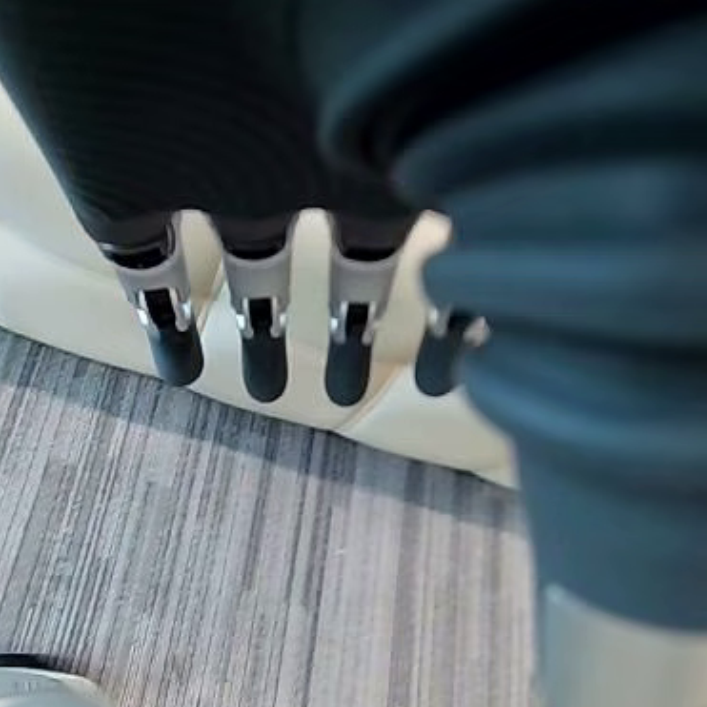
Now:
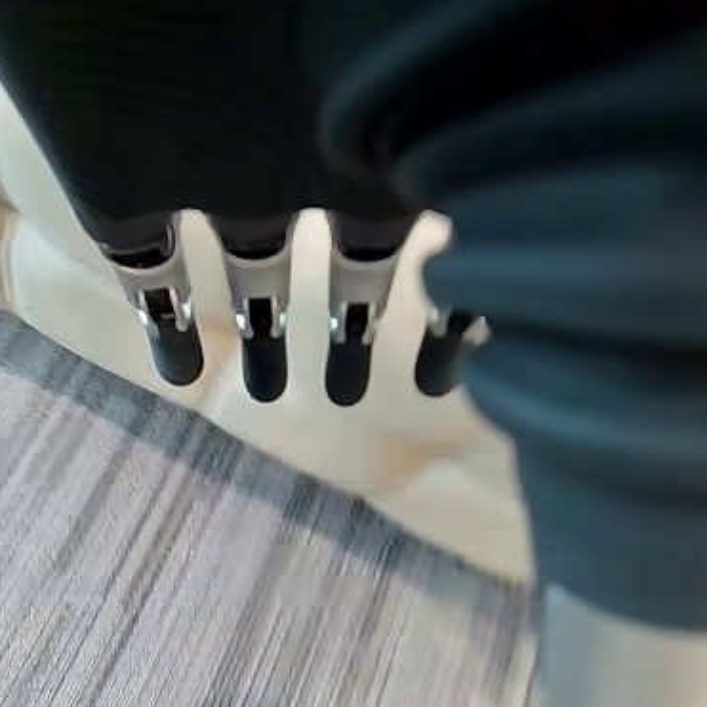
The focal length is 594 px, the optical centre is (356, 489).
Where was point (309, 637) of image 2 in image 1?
[469, 608]
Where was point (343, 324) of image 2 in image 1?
on the gripper
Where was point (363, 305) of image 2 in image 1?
on the gripper
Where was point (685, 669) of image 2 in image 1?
on the gripper
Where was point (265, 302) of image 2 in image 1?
on the gripper
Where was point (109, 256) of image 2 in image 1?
on the gripper
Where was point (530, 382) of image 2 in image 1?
on the gripper
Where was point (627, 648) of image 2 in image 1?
on the gripper
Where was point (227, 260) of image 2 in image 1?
on the gripper
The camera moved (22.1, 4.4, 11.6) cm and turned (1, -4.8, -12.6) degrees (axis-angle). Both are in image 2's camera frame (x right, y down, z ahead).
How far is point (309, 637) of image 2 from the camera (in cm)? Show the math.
Same point in image 1: (469, 608)
Lens distortion: small
With the camera's turn undone = (469, 608) rotated by (-1, 4.8, 12.6) degrees = (491, 649)
Shift in x = 491 - 309 = 182 px
Pixels from centre = 491 - 356 = 135 px
Depth = (focal length * move right - pixels from centre * move ahead) / shift = (594 * 22.1 - 135 * 11.6) / 182 = (13127.4 - 1566) / 182 = 11561.4 / 182 = 63.5 cm
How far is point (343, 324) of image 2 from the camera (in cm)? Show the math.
Same point in image 1: it moves with the camera, so can't triangulate
Estimated depth ≈ 16.5 cm
